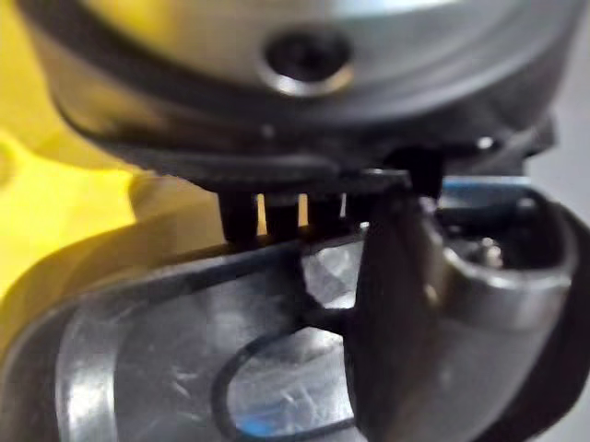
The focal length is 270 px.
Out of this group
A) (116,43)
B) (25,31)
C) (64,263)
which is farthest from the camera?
(64,263)

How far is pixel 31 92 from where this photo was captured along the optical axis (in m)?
0.082

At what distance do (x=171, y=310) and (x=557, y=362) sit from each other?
197mm

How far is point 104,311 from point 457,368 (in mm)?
74

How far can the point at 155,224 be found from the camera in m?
0.090

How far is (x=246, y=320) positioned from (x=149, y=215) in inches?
2.00

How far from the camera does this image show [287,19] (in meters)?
0.035

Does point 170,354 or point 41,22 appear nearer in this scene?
point 41,22

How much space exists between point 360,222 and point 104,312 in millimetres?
71

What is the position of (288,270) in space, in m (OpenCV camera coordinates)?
(-0.005, 0.009, 0.076)

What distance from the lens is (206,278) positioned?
0.231 ft

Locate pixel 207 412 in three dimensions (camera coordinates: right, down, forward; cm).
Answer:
(-2.7, 4.9, 7.6)

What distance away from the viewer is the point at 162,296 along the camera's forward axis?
68mm

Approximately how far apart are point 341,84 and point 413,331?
0.044 meters

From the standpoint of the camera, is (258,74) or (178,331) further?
(178,331)

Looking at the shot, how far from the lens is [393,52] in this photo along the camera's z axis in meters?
0.040

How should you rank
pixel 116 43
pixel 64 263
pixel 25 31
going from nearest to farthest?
pixel 116 43 → pixel 25 31 → pixel 64 263

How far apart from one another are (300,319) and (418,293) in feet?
0.148

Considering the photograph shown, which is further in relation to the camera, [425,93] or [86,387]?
[86,387]

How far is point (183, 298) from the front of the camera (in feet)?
0.228

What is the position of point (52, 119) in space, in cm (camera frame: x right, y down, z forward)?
(-8.1, -3.7, 8.6)

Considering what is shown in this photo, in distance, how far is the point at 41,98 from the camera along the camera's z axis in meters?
0.084

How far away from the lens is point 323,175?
2.23 inches
